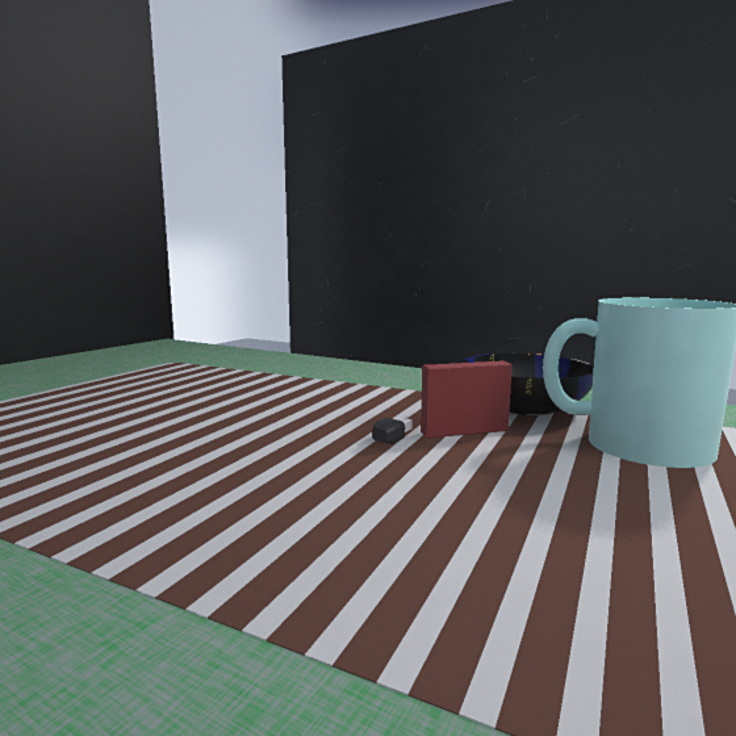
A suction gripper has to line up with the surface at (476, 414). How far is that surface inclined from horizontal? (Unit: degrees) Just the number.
90
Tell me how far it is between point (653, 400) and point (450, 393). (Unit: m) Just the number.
0.125
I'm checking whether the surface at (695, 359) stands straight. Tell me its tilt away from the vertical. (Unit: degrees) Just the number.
1
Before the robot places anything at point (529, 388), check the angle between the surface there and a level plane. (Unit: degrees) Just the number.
79
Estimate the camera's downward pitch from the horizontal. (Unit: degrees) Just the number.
12
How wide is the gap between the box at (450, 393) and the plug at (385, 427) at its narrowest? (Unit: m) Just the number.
0.006
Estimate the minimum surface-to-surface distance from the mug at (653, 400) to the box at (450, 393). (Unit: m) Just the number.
0.021
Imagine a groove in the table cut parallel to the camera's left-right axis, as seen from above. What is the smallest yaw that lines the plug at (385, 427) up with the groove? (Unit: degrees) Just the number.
55
